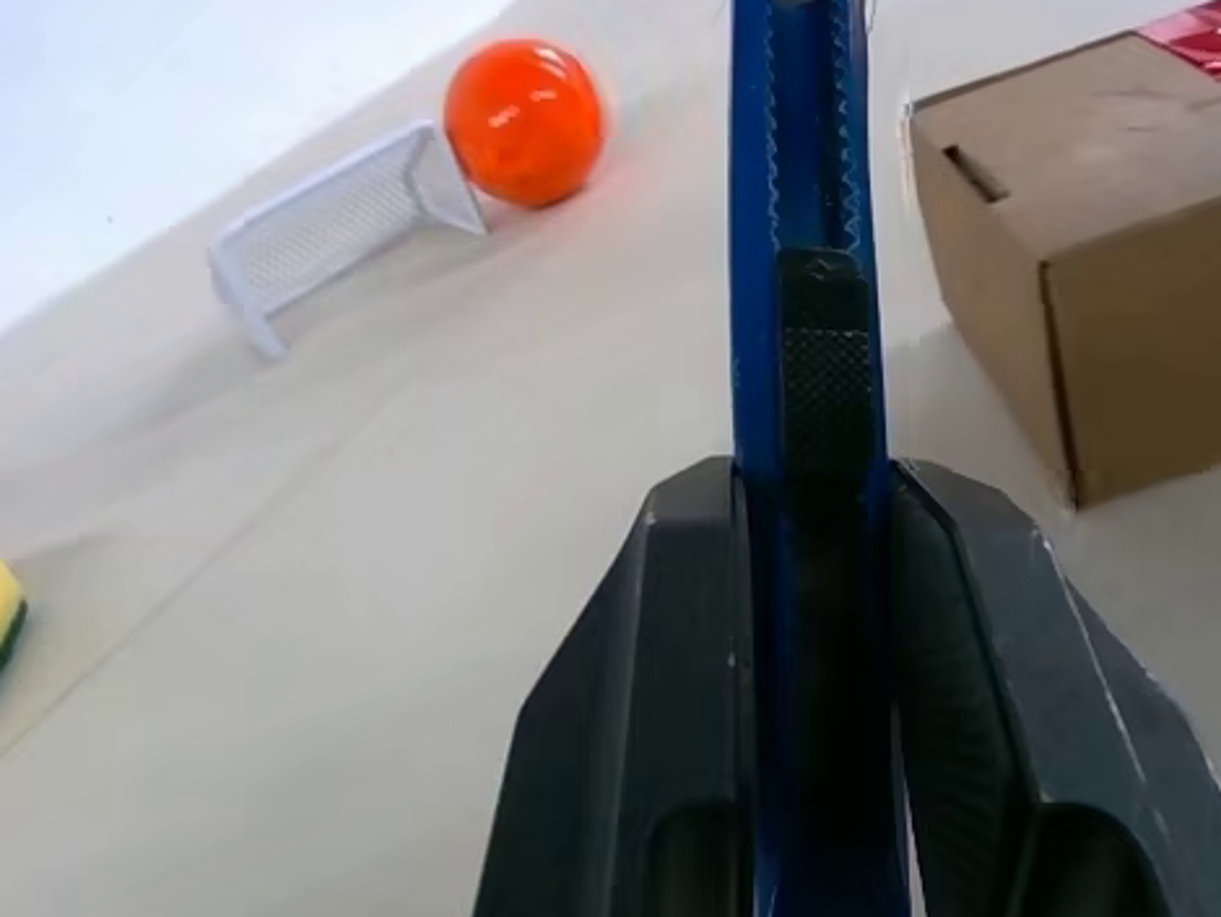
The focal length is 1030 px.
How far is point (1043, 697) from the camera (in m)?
0.06
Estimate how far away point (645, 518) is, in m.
0.08
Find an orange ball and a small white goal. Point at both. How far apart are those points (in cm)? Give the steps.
Orange ball: at (526, 120), depth: about 42.4 cm
Small white goal: at (331, 235), depth: about 42.9 cm
Offset across the image: about 9.5 cm
Depth offset = 42.9 - 42.4 = 0.5 cm
Straight-line distance = sqrt(offset across the image^2 + depth offset^2) = sqrt(9.5^2 + 0.5^2) = 9.5 cm
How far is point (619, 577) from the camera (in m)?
0.07
